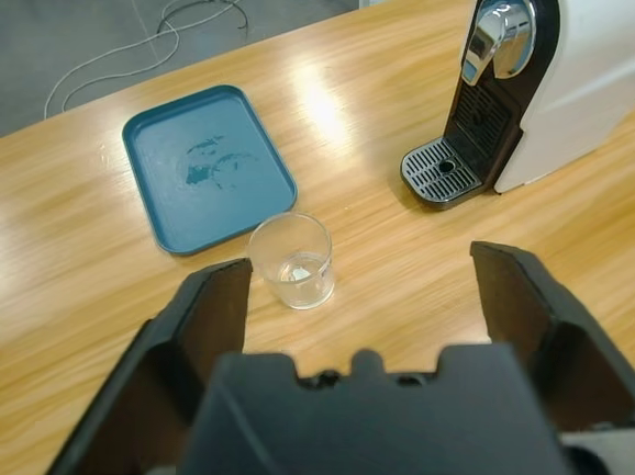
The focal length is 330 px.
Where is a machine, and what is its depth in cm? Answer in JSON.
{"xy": [555, 70], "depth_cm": 24.9}
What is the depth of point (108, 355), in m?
0.332
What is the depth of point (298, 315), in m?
0.348
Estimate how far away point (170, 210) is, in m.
0.395
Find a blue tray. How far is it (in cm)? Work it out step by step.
Location: (211, 172)
Edges: (140, 193), (270, 141)
Apparent size = sqrt((270 - 140)**2 + (193 - 141)**2) = 140 px
True size ~ 17.2 cm
Depth = focal length * true size / apparent size = 330 * 17.2 / 140 = 40.5 cm
